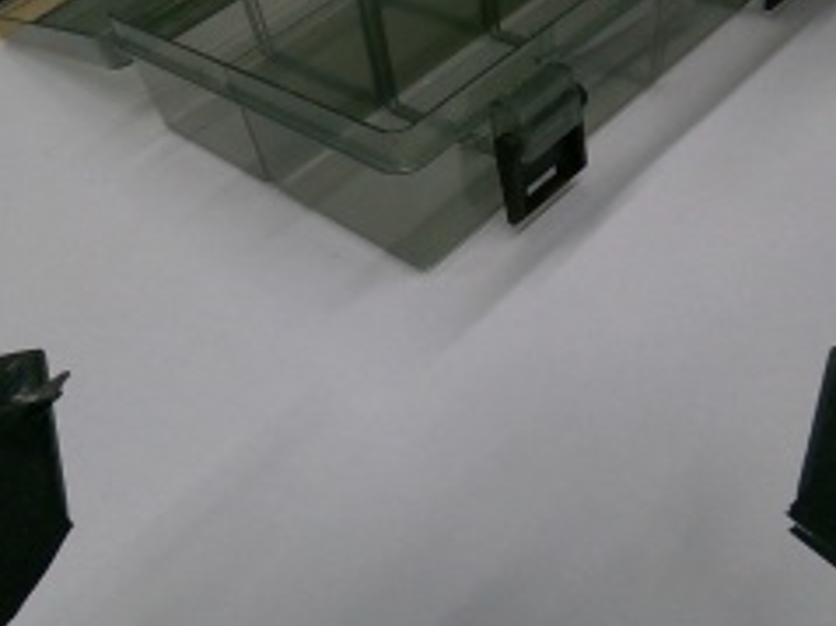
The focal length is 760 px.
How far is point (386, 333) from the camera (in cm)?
18.0
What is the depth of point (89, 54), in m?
0.294
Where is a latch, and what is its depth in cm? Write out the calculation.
Position in the image: (540, 113)
Edges: (540, 71), (540, 204)
Size in the image = 204 - 71 = 133 px
Physical size ≈ 3.2 cm
Distance = focal length × physical size / size in the image = 760 × 3.2 / 133 = 18.3 cm
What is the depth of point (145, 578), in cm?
15.2
